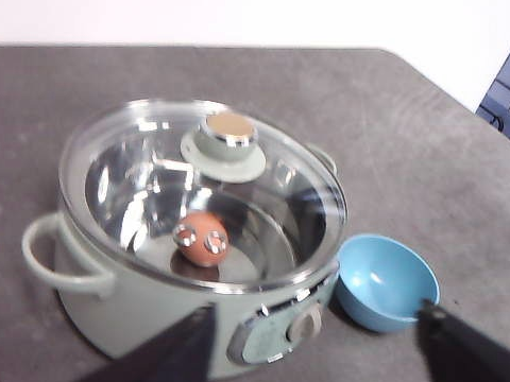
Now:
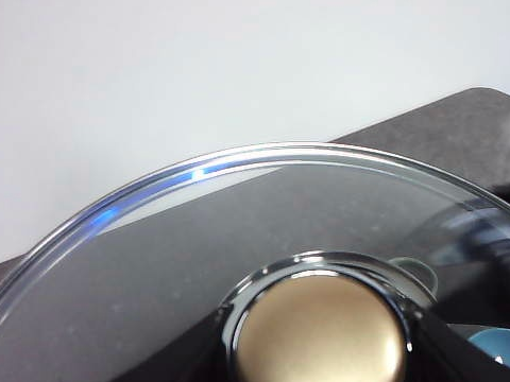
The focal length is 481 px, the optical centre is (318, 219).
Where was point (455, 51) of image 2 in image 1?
[375, 3]
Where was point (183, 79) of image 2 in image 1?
out of view
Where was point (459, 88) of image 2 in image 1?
[369, 44]
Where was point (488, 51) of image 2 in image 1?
[402, 17]
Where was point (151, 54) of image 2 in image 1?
out of view
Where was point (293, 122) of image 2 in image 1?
[201, 8]
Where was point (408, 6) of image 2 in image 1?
out of view
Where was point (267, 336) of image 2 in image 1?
moved
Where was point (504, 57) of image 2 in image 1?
[413, 30]
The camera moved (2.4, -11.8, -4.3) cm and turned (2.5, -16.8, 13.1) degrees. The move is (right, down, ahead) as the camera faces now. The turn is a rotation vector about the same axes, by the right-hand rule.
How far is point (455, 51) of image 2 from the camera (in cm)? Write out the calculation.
Same point in image 1: (375, 3)
Lens distortion: small
With the camera's turn undone = (375, 3) rotated by (-2.5, 16.8, -13.1) degrees = (471, -10)
Shift in y = -10 - 51 = -61 px
Pixels from centre = -10 - 219 = -229 px
Depth = (focal length * move down - pixels from centre * move ahead) / shift = (481 * (-11.8) - (-229) * (-4.3)) / (-61) = (-5675.8 - 984.7) / (-61) = -6660.5 / (-61) = 109.2 cm
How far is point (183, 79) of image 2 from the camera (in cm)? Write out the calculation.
Same point in image 1: out of view, so can't triangulate
Depth: about 78.4 cm
